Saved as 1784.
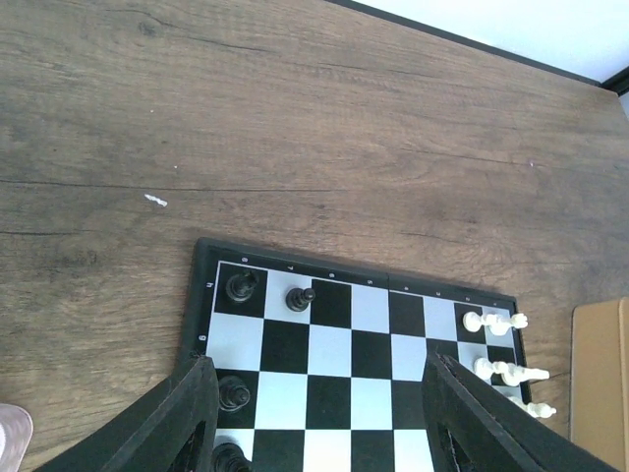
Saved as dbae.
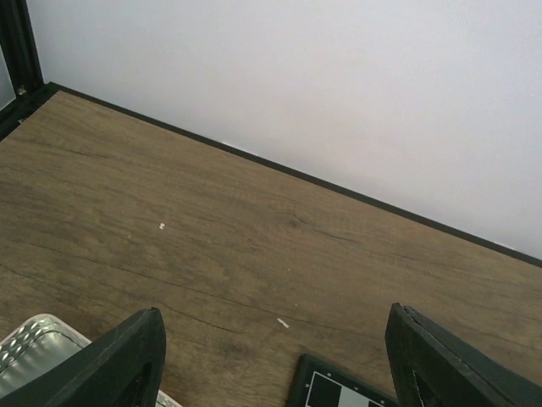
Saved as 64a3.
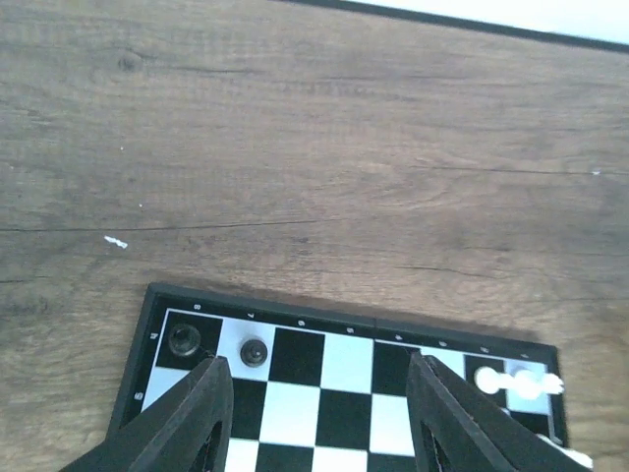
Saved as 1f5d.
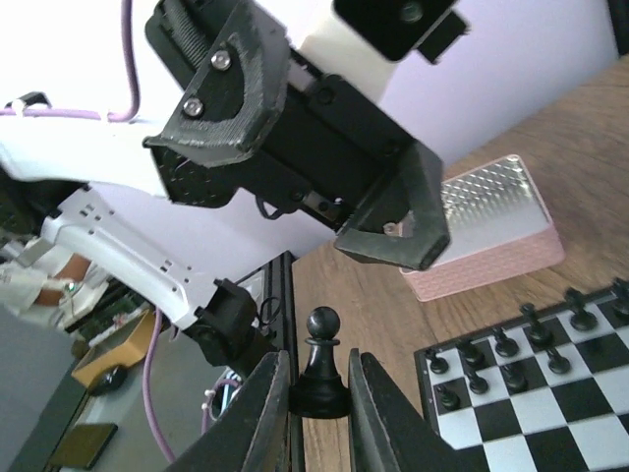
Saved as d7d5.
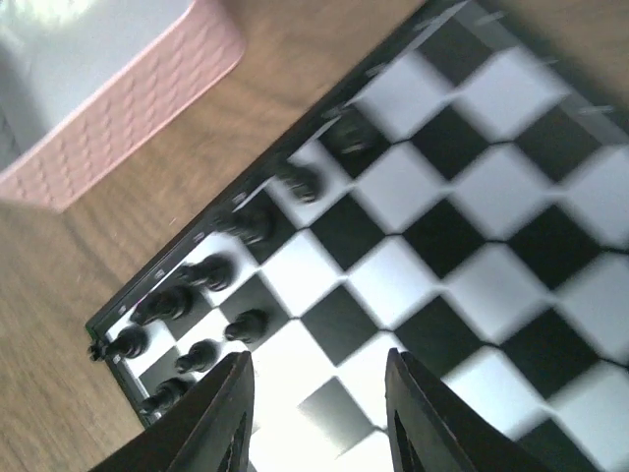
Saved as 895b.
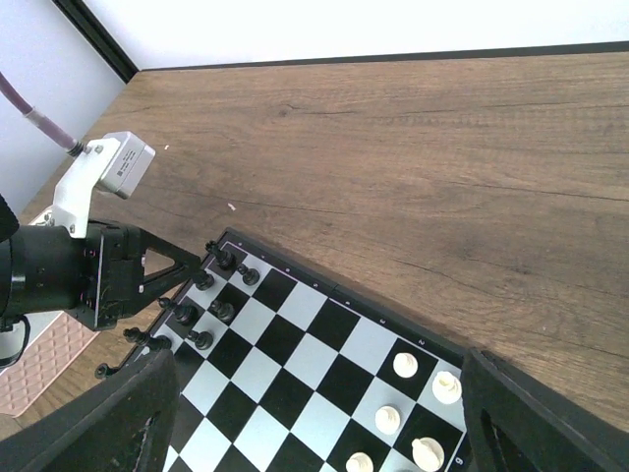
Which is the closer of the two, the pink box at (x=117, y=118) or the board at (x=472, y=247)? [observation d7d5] The board
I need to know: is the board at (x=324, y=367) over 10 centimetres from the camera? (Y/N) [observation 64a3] Y
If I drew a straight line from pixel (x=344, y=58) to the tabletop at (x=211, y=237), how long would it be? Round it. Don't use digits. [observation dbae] Twenty-eight centimetres
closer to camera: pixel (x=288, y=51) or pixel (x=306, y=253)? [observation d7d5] Pixel (x=306, y=253)
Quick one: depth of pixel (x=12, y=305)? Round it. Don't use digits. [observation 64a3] Twenty-two centimetres
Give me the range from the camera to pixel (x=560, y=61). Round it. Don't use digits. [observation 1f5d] Sixty-nine centimetres
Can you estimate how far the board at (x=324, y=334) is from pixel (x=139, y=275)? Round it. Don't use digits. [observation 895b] Fourteen centimetres
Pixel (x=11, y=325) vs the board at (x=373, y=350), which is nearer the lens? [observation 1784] Pixel (x=11, y=325)
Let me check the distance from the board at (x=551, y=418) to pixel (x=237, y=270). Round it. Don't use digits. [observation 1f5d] Sixty-five centimetres
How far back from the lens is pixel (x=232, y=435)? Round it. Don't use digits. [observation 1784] Twenty-one centimetres
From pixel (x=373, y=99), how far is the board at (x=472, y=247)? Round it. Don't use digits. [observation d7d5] Nine centimetres
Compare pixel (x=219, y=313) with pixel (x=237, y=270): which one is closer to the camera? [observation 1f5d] Pixel (x=219, y=313)
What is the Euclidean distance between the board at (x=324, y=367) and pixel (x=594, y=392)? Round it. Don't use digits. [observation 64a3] Twenty-two centimetres
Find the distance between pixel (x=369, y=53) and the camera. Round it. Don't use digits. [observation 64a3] Thirty-six centimetres
